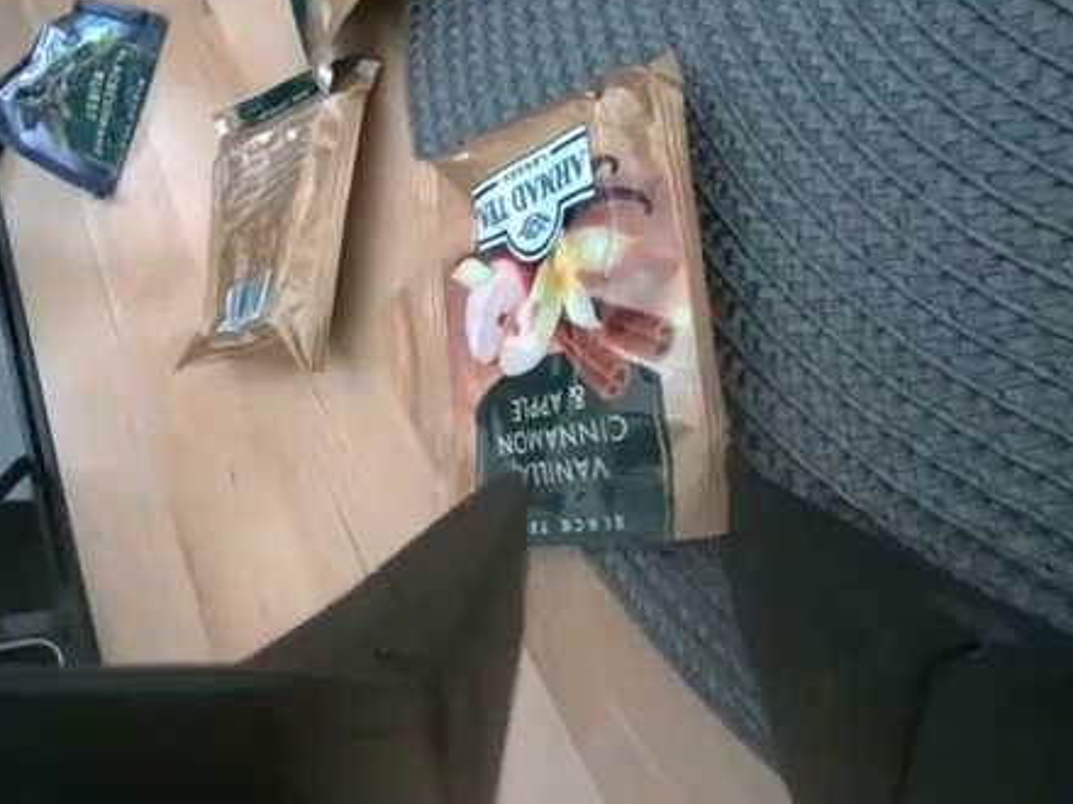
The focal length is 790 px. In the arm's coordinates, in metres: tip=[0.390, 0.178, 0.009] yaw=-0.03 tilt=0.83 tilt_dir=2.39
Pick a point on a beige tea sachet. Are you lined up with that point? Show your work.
Beige tea sachet: pixel (586, 317)
Going straight down, the gripper lands at: (636, 505)
Error right in the picture ≈ -0.006 m
Error up in the picture ≈ 0.027 m
Picture right, in the arm's axes = (cos(yaw), sin(yaw)) = (cos(-0.03), sin(-0.03)) = (1.000, -0.030)
Picture up, in the arm's axes = (-sin(yaw), cos(yaw)) = (0.030, 1.000)
Move = error right · picture right + error up · picture up = -0.006 · (1.000, -0.030) + 0.027 · (0.030, 1.000) = (-0.005, 0.027) m
Goal = tip + move = (0.390, 0.178) + (-0.005, 0.027) = (0.385, 0.205) m
Distance to move = √((-0.005)² + 0.027²) = 0.027 m
Lined up (within 0.02 m)? 0.027 ≥ 0.02, so no
